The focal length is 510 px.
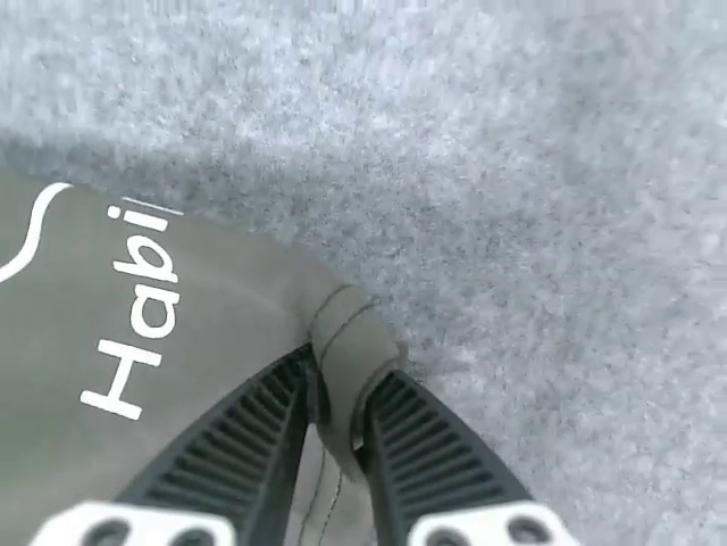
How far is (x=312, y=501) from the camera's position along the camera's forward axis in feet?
0.58

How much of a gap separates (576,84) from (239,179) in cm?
12.8

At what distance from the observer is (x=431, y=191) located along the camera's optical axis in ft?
0.61

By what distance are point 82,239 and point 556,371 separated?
171 millimetres

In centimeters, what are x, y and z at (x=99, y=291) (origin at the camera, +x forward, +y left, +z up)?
(15.2, 8.1, -0.5)

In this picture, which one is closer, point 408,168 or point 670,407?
point 408,168

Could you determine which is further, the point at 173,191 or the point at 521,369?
the point at 521,369

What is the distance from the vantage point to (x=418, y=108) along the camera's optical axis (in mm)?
184

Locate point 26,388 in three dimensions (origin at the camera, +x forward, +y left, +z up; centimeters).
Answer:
(15.4, 10.4, -3.4)

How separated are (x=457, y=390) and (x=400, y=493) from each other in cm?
11.2

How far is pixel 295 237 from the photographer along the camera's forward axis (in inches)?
7.15

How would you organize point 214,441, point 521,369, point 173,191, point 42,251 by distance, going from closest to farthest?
point 214,441, point 42,251, point 173,191, point 521,369

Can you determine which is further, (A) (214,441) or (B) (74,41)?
(B) (74,41)

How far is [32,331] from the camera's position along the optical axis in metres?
0.15

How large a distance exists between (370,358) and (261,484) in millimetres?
40

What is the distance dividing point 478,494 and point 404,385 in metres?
0.04

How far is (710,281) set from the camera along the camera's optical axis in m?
0.21

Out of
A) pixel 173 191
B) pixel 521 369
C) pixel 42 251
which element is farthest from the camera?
pixel 521 369

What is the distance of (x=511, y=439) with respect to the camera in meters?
0.20

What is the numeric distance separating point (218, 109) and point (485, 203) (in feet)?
0.33

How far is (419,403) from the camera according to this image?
109mm

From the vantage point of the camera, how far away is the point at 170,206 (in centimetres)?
17.5

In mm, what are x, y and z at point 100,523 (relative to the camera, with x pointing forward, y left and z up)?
(71, 38, -35)
